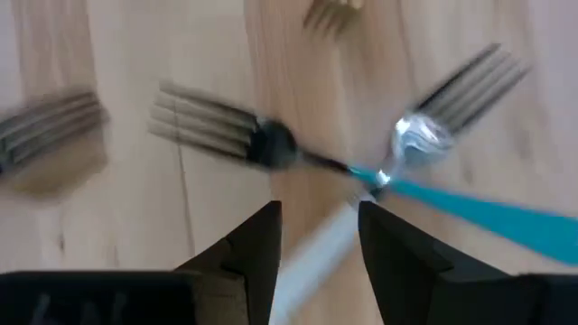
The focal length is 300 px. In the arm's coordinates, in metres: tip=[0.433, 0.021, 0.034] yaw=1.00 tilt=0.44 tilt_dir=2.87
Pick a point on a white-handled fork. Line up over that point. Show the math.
White-handled fork: pixel (311, 262)
Spot straight below the gripper: (325, 206)
Gap right in the picture: about -0.007 m
Gap up in the picture: about -0.027 m
Picture right, in the arm's axes = (cos(yaw), sin(yaw)) = (cos(1.00), sin(1.00)) = (0.540, 0.841)
Picture up, in the arm's axes = (-sin(yaw), cos(yaw)) = (-0.841, 0.540)
Move = gap right * picture right + gap up * picture up = -0.007 * (0.540, 0.841) + (-0.027) * (-0.841, 0.540) = (0.019, -0.020) m
New position = tip + move = (0.433, 0.021) + (0.019, -0.020) = (0.452, 0.001) m
Length of the move = sqrt(0.019^2 + (-0.020)^2) = 0.028 m
Lined up before the move (within 0.02 m)? 0.028 >= 0.02, so no
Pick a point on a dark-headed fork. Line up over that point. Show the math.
Dark-headed fork: pixel (209, 125)
Spot straight below the gripper: (325, 206)
Gap right in the picture: about -0.059 m
Gap up in the picture: about 0.040 m
Picture right, in the arm's axes = (cos(yaw), sin(yaw)) = (cos(1.00), sin(1.00)) = (0.540, 0.841)
Picture up, in the arm's axes = (-sin(yaw), cos(yaw)) = (-0.841, 0.540)
Move = gap right * picture right + gap up * picture up = -0.059 * (0.540, 0.841) + 0.040 * (-0.841, 0.540) = (-0.066, -0.028) m
New position = tip + move = (0.433, 0.021) + (-0.066, -0.028) = (0.367, -0.007) m
Length of the move = sqrt((-0.066)^2 + (-0.028)^2) = 0.072 m
Lined up before the move (within 0.02 m)? 0.072 >= 0.02, so no
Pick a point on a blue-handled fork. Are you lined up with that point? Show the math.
Blue-handled fork: pixel (478, 214)
Spot straight below the gripper: (325, 206)
Gap right in the picture: about 0.070 m
Gap up in the picture: about -0.003 m
Picture right, in the arm's axes = (cos(yaw), sin(yaw)) = (cos(1.00), sin(1.00)) = (0.540, 0.841)
Picture up, in the arm's axes = (-sin(yaw), cos(yaw)) = (-0.841, 0.540)
Move = gap right * picture right + gap up * picture up = 0.070 * (0.540, 0.841) + (-0.003) * (-0.841, 0.540) = (0.040, 0.057) m
New position = tip + move = (0.433, 0.021) + (0.040, 0.057) = (0.473, 0.078) m
Length of the move = sqrt(0.040^2 + 0.057^2) = 0.070 m
Lined up (within 0.02 m)? 0.070 >= 0.02, so no
